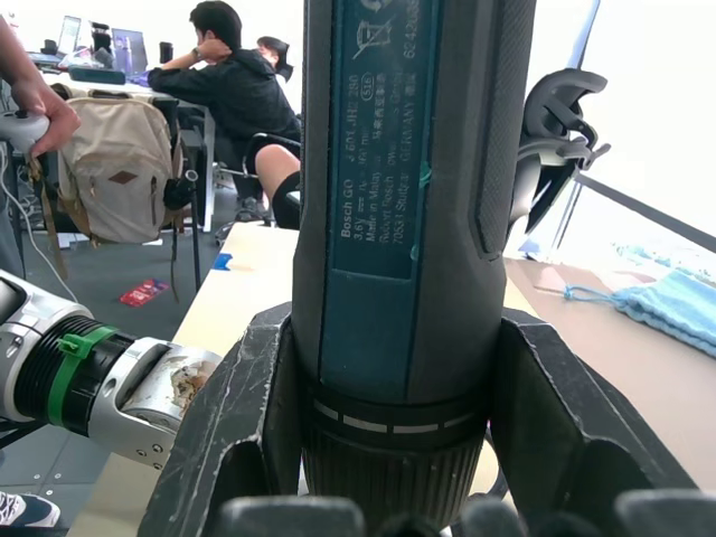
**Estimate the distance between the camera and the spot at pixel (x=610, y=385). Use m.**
0.063 m

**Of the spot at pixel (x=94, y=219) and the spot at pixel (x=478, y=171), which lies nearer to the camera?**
the spot at pixel (x=478, y=171)

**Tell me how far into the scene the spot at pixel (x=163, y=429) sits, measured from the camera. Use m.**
0.203 m

